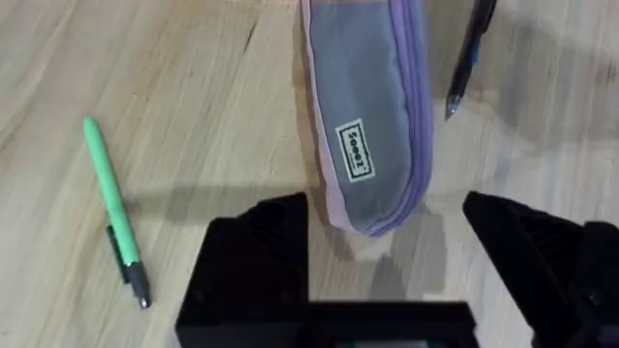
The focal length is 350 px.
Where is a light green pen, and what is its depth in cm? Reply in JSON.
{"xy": [121, 232], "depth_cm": 25.1}
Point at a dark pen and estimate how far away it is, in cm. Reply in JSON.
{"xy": [465, 63], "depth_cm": 31.6}
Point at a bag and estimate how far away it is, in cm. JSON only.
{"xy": [364, 33], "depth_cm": 22.2}
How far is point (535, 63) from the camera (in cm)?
33.3
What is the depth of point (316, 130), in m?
0.293
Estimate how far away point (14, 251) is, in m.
0.247
